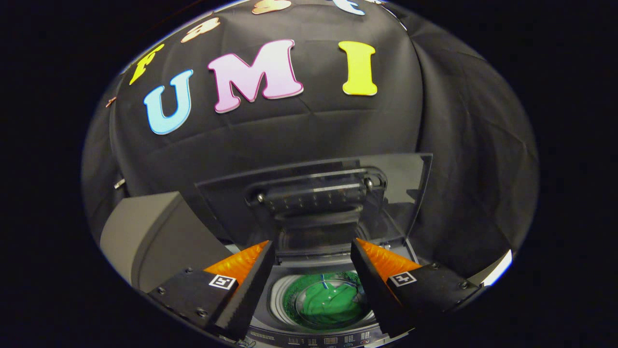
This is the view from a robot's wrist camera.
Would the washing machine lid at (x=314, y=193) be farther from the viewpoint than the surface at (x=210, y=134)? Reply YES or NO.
NO
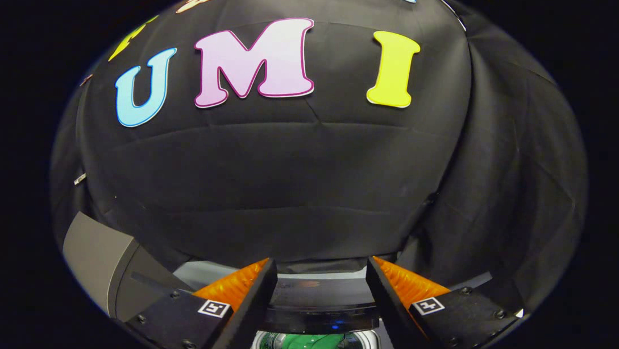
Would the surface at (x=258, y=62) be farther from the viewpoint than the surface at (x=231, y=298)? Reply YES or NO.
YES
